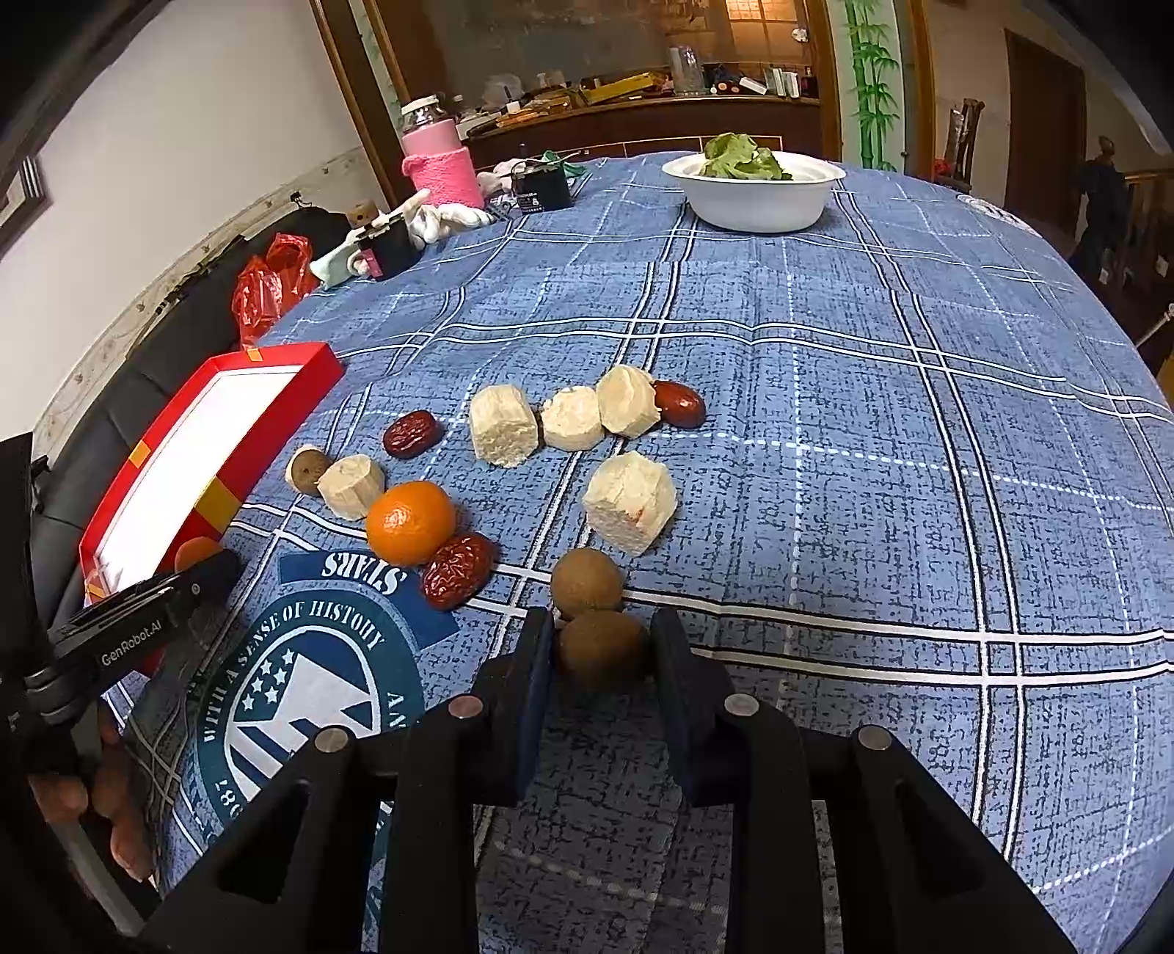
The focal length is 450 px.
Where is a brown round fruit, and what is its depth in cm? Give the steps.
Location: (585, 581)
Edges: (551, 588), (621, 573)
Size in pixels = sqrt((621 - 551)**2 + (588 - 573)**2) = 72 px
Actual size ~ 2.1 cm
Distance from the camera = focal length * actual size / size in pixels = 450 * 2.1 / 72 = 13.1 cm
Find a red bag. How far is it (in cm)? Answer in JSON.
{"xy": [279, 279], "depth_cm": 71.6}
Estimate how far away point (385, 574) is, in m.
0.164
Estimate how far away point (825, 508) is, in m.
0.143
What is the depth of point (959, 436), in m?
0.149
